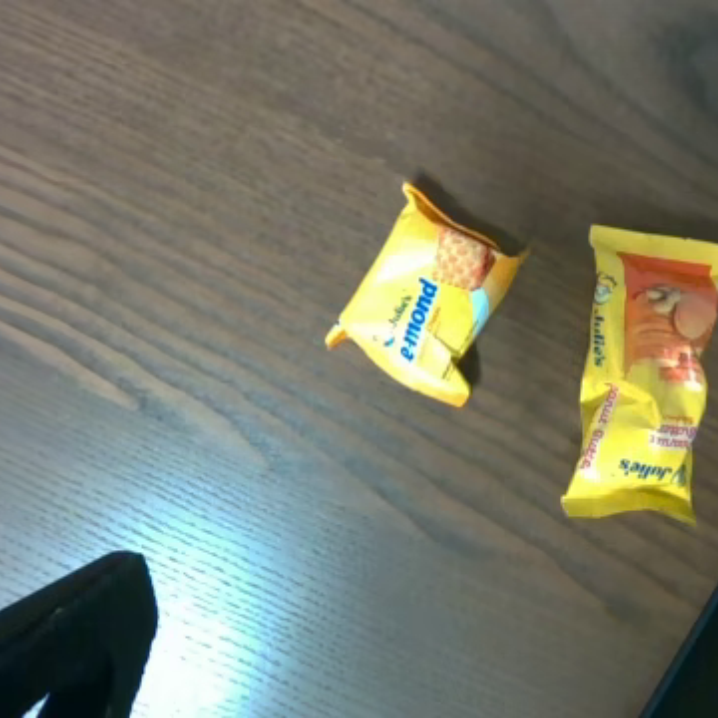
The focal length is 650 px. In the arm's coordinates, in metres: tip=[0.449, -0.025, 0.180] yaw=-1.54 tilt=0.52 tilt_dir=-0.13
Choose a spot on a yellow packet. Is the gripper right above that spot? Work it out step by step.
Yellow packet: at (661, 272)
Where the gripper would land: (402, 463)
Error right in the image ~ 0.104 m
Error up in the image ~ 0.082 m
Image right, in the arm's axes = (cos(yaw), sin(yaw)) = (cos(-1.54), sin(-1.54)) = (0.031, -1.000)
Image up, in the arm's axes = (-sin(yaw), cos(yaw)) = (1.000, 0.031)
Move = error right * image right + error up * image up = 0.104 * (0.031, -1.000) + 0.082 * (1.000, 0.031) = (0.085, -0.101) m
Target = tip + move = (0.449, -0.025) + (0.085, -0.101) = (0.534, -0.126) m
Length of the move = sqrt(0.085**2 + (-0.101)**2) = 0.132 m
Lined up (within 0.02 m)? 0.132 >= 0.02, so no
